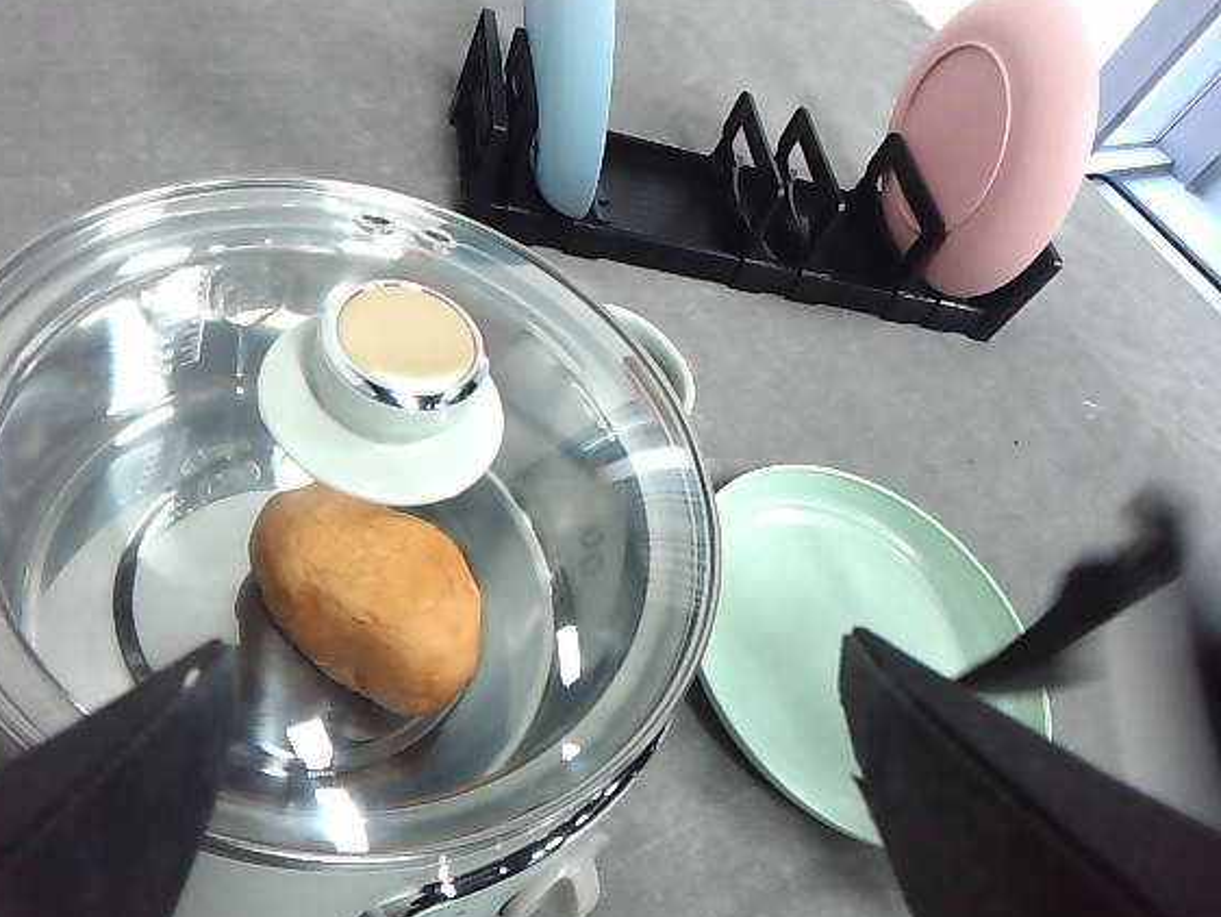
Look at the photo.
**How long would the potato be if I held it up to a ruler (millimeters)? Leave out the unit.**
92

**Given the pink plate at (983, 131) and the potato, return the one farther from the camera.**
pink plate

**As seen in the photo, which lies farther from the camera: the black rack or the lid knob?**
black rack

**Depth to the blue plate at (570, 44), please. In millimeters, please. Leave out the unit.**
509

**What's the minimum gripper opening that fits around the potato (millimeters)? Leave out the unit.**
61

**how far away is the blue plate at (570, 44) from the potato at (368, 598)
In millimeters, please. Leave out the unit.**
319

